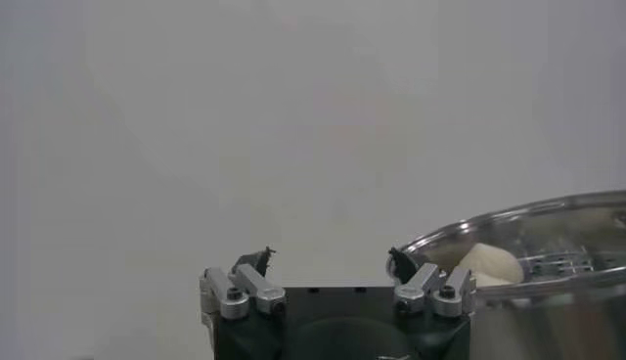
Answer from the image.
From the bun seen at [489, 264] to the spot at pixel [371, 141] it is 30.8 cm.
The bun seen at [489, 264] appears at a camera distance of 39.1 cm.
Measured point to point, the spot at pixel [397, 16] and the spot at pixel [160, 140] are 51.0 cm apart.
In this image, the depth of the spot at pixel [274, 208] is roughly 60.8 cm.
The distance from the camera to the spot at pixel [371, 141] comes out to 61.9 cm.
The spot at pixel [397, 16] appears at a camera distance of 62.6 cm.
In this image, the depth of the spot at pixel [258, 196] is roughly 60.5 cm.
